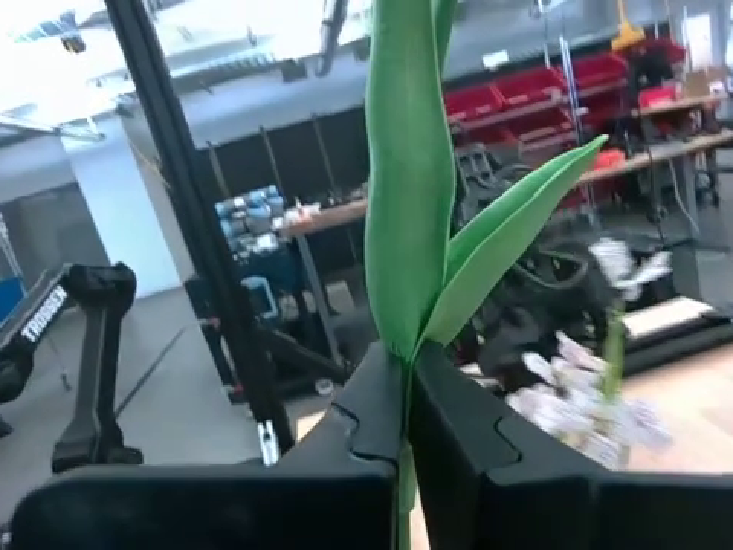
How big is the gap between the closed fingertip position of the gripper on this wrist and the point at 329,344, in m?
2.770

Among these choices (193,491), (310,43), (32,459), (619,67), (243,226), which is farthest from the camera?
(310,43)

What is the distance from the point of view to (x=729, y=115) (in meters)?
3.096

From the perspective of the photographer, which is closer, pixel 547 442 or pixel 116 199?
pixel 547 442

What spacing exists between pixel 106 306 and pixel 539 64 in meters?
4.229

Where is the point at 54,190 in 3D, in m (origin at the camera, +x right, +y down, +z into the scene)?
(-3.053, -0.828, 4.673)

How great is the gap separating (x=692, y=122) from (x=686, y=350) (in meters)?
3.353

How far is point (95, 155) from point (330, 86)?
2.458m

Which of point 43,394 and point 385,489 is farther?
point 43,394

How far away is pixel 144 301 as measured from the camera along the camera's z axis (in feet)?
17.705

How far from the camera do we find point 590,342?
491 mm

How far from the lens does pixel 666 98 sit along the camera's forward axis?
365.7 cm

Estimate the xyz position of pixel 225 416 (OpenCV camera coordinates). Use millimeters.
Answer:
(-845, 843, 2886)

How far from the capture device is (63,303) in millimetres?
652

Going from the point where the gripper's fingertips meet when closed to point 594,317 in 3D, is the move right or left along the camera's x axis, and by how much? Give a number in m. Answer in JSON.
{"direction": "right", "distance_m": 0.218}

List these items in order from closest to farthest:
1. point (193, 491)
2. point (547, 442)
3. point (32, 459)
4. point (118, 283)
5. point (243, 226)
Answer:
point (193, 491) < point (547, 442) < point (118, 283) < point (243, 226) < point (32, 459)

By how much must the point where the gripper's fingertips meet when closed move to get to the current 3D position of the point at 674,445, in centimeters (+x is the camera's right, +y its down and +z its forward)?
(34.4, 17.6, 45.1)

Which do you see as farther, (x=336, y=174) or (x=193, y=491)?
(x=336, y=174)

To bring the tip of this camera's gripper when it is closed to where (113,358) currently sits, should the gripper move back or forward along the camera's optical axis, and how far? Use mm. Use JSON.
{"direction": "forward", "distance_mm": 585}

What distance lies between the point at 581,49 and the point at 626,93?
0.533m

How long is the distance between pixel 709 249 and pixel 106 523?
147.83 inches

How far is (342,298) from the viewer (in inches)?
122.59

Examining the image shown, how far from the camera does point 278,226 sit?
262.9 centimetres

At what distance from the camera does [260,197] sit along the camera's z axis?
2.582m

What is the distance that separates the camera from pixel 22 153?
177.98 inches

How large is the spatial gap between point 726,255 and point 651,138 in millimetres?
965

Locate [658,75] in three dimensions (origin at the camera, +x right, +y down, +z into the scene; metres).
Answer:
(2.291, -1.563, 3.842)
